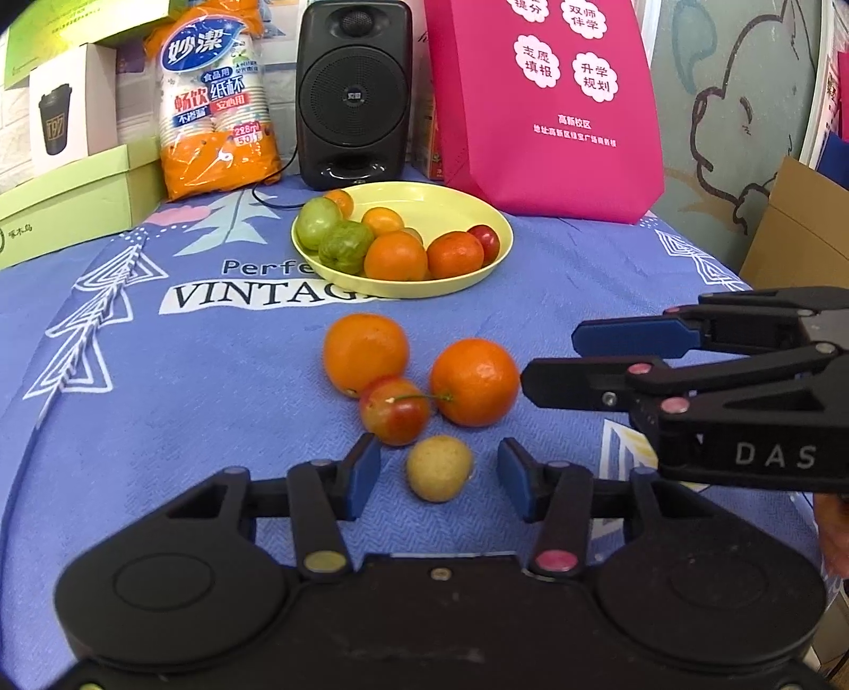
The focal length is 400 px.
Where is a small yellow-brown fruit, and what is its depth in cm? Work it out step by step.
Position in the image: (439, 467)
Endpoints: (405, 469), (473, 469)
Apparent size = 473 - 405 = 68 px
Real size: about 2.6 cm
Distance from the camera = focal length * real size / apparent size = 400 * 2.6 / 68 = 15.3 cm
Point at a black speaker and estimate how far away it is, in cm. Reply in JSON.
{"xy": [353, 96], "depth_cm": 35.2}
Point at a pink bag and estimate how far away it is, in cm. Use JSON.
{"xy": [547, 106], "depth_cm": 37.4}
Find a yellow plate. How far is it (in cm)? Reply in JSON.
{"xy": [462, 213], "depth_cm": 37.2}
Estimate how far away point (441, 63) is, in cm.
35.4
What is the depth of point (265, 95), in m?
0.378
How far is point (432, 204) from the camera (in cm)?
38.2
